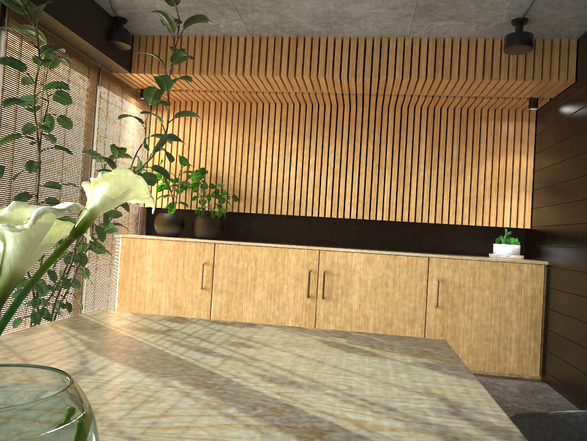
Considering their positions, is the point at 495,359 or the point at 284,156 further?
the point at 284,156

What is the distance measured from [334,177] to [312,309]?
171 cm

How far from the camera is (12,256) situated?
2.04ft

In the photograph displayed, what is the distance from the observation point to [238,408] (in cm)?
134

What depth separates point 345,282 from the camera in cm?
576

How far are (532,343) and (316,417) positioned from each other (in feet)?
16.2

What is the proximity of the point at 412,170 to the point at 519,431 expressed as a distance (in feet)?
17.1

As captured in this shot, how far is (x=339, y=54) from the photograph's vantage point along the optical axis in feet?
17.5

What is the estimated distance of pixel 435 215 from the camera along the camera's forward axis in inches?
248

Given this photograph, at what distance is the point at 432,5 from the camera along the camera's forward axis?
4.51 metres

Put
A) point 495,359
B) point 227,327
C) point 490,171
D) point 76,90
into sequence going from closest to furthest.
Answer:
1. point 227,327
2. point 76,90
3. point 495,359
4. point 490,171

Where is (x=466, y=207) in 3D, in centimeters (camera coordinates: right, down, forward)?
(211, -16, 620)

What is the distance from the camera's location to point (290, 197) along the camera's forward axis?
21.3ft

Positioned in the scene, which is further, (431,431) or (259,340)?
(259,340)

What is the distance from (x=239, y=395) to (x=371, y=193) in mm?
5312

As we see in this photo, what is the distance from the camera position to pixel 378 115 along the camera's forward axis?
6384 mm

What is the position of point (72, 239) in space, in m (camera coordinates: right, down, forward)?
(-0.31, 0.03, 0.72)

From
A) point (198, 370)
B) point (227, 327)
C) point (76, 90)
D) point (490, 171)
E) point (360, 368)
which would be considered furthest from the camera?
point (490, 171)

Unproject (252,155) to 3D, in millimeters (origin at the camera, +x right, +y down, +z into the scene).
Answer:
(-530, -834, 6578)

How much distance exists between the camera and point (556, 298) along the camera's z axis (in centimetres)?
520

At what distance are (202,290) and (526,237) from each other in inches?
157

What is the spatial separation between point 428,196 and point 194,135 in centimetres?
311

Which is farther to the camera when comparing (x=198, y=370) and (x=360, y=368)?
(x=360, y=368)
